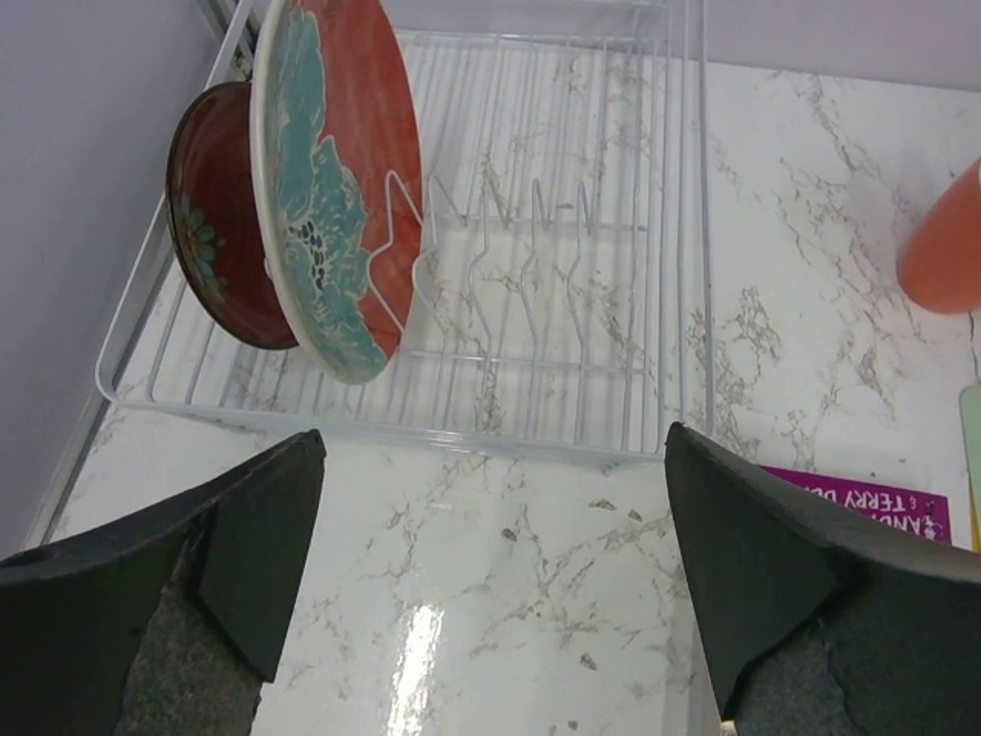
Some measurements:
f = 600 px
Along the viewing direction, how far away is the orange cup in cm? About 37.7cm.
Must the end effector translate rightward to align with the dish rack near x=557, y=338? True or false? True.
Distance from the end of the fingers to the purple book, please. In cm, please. About 32.2cm.
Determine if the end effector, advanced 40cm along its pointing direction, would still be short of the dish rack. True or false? False.
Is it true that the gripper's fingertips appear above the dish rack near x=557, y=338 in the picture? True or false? False.
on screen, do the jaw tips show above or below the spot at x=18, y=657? Above.
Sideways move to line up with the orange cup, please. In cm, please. Right by 28.4cm.
